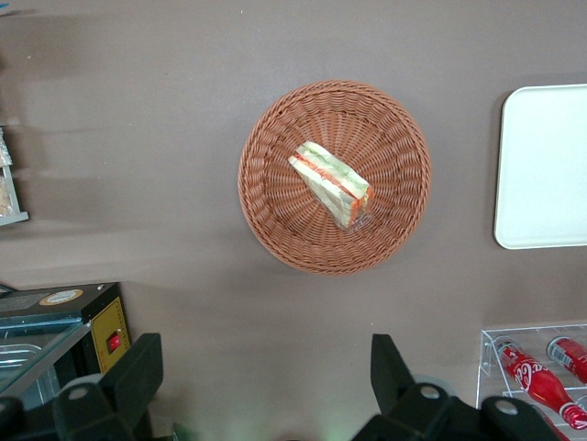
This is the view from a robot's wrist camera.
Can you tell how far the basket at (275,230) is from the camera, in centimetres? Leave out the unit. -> 57.8
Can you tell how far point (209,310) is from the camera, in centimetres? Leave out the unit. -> 63.8
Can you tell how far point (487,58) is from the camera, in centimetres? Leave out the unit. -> 55.2
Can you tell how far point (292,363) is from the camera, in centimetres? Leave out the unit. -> 66.2
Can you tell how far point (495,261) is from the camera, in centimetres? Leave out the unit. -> 62.2
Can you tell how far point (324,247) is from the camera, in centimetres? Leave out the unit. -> 59.4
